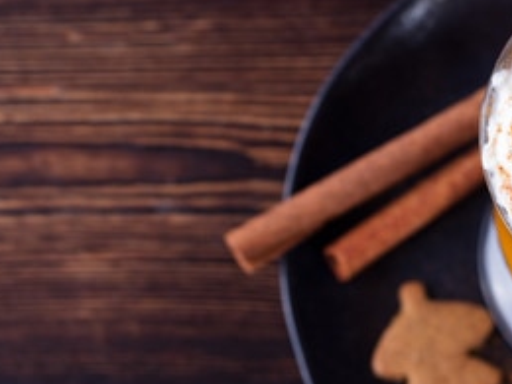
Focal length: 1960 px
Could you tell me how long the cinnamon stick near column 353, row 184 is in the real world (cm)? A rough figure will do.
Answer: 8 cm
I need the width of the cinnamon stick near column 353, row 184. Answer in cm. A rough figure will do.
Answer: 1 cm
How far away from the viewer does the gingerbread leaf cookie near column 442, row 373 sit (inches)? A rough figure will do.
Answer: 20 in
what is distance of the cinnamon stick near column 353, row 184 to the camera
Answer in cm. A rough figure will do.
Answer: 51 cm
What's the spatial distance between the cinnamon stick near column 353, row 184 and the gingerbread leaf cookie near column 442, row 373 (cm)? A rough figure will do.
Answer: 5 cm
